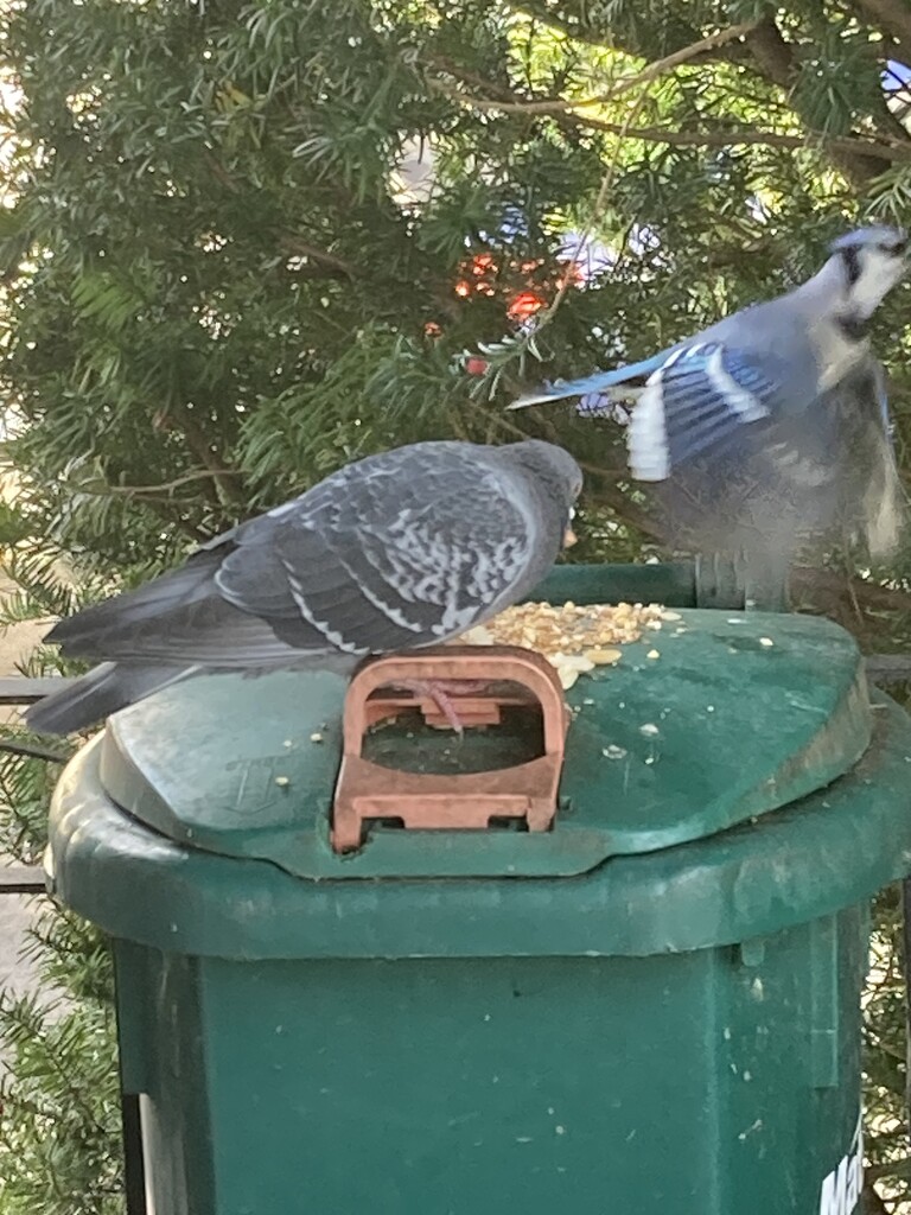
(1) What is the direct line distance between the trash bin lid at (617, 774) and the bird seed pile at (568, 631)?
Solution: A string stretched from the trash bin lid at (617, 774) to the bird seed pile at (568, 631) would measure 225 millimetres.
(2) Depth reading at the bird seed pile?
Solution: Relative to the camera, the bird seed pile sits at a depth of 1257 millimetres.
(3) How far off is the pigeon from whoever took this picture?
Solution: Measured from the camera, the pigeon is 1083 millimetres away.
